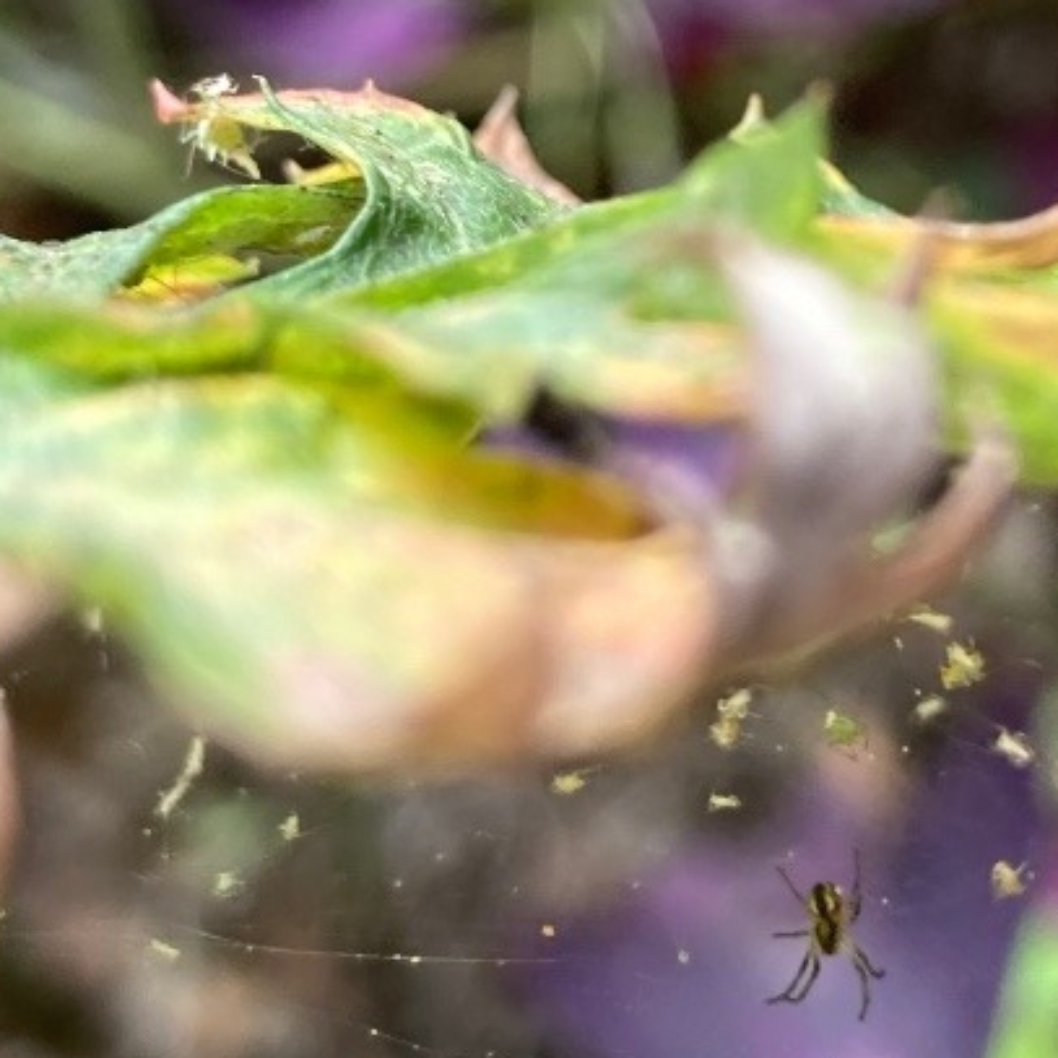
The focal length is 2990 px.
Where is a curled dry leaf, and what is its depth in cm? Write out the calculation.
Position in the image: (838, 464)
Edges: (827, 271), (843, 630)
Size in the image = √((843 − 827)² + (630 − 271)²) = 359 px
Real size ≈ 1.2 cm
Depth = focal length × real size ÷ size in the image = 2990 × 1.2 ÷ 359 = 10.0 cm
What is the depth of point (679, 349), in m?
0.109
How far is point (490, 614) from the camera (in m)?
0.098
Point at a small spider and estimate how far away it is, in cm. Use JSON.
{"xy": [825, 937], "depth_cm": 15.4}
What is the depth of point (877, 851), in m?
0.148
